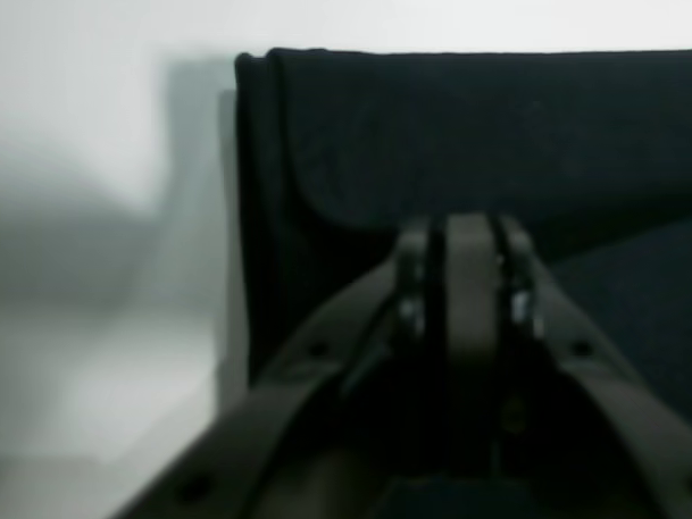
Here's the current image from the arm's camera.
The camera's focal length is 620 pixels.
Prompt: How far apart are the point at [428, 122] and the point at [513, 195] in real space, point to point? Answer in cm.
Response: That's roughly 3.8 centimetres.

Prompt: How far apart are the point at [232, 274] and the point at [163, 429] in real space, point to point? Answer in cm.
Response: That's roughly 5.4 centimetres.

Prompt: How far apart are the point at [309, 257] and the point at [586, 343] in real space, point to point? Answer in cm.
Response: That's roughly 12.3 centimetres.

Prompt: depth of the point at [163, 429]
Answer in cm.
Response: Looks like 21.0 centimetres.

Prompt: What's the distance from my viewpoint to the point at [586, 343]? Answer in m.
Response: 0.083 metres from the camera.

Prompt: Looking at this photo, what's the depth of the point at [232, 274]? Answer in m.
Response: 0.210 metres from the camera.

